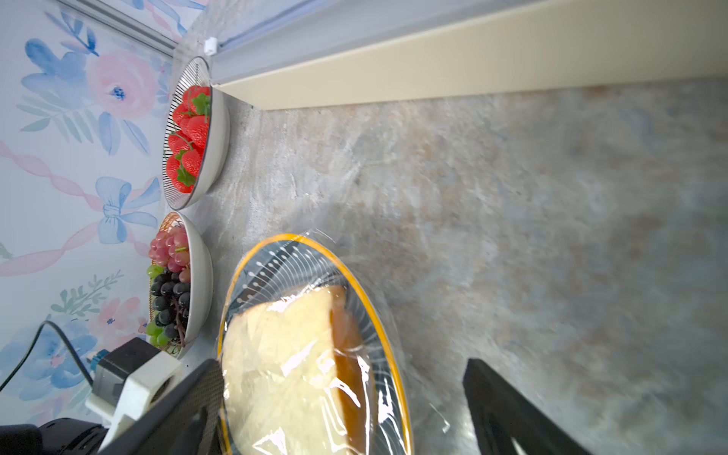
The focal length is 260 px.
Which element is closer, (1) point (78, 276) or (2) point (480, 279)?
(2) point (480, 279)

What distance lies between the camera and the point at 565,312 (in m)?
0.11

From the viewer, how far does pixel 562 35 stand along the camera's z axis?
8.9 cm

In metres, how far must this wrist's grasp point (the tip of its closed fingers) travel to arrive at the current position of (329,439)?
0.07

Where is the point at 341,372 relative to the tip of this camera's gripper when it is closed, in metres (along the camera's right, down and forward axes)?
(-0.005, 0.022, 0.041)

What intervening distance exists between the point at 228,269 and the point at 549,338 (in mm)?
324

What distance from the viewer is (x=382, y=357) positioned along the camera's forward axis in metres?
0.13

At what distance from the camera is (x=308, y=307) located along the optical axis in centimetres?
15.7

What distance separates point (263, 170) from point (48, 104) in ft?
1.89

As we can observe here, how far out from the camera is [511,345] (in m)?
0.12

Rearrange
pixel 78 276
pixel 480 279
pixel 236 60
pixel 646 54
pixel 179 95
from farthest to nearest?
pixel 78 276
pixel 179 95
pixel 236 60
pixel 480 279
pixel 646 54

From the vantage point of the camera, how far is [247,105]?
1.075ft

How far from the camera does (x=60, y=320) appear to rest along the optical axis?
0.54 m

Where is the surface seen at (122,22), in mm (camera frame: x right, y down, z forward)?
(-494, -418, 556)

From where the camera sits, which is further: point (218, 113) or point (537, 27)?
point (218, 113)

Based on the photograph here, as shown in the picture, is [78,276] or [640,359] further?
[78,276]

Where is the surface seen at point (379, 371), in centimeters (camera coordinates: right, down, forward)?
(1.6, 7.0, 13.2)

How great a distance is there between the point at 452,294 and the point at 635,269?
2.88 inches

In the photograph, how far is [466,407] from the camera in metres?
0.14

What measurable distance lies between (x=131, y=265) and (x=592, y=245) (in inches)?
31.95

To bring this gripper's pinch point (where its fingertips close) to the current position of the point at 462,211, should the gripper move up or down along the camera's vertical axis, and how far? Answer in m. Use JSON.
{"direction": "up", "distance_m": 0.059}

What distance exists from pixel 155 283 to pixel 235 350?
0.24 meters

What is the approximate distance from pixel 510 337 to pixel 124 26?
2.803 feet

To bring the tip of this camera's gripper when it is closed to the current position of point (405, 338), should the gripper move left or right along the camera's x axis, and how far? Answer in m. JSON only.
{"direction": "right", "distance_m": 0.035}

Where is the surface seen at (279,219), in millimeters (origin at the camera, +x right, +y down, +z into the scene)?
(-72, -7, 262)

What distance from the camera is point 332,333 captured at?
0.469 ft

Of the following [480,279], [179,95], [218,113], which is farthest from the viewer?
[179,95]
